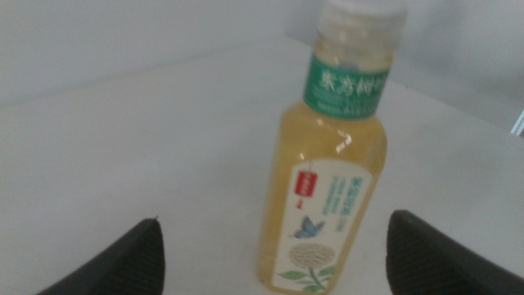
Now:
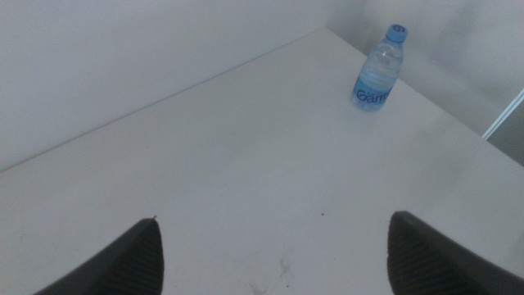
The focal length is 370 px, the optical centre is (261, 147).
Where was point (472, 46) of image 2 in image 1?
[467, 29]
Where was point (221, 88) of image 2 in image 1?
[143, 84]
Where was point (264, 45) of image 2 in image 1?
[203, 35]
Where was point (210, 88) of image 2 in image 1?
[127, 85]
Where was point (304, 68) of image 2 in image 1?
[259, 67]
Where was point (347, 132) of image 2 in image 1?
hidden
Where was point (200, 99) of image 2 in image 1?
[108, 95]
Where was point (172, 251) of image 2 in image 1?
out of view
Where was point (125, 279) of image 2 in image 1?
on the gripper
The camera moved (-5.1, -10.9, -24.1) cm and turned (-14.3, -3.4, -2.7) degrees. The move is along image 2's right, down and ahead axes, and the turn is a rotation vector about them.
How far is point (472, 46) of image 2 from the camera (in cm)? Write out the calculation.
Match in image 1: (467, 29)
Lens distortion: small
Corrected for the turn = (467, 29) rotated by (14.3, 3.4, 2.7) degrees = (533, -79)
Disparity in y = -79 - 46 = -125 px
Pixels from centre = -79 - 147 = -226 px
Depth = (focal length * move down - pixels from centre * move ahead) / disparity = (370 * (-10.9) - (-226) * (-24.1)) / (-125) = (-4033 - 5446.6) / (-125) = -9479.6 / (-125) = 75.8 cm
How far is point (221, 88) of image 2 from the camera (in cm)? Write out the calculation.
Match in image 1: (143, 84)
Lens distortion: small
Corrected for the turn = (143, 84) rotated by (14.3, 3.4, 2.7) degrees = (164, -21)
Disparity in y = -21 - 88 = -109 px
Pixels from centre = -21 - 147 = -168 px
Depth = (focal length * move down - pixels from centre * move ahead) / disparity = (370 * (-10.9) - (-168) * (-24.1)) / (-109) = (-4033 - 4048.8) / (-109) = -8081.8 / (-109) = 74.1 cm
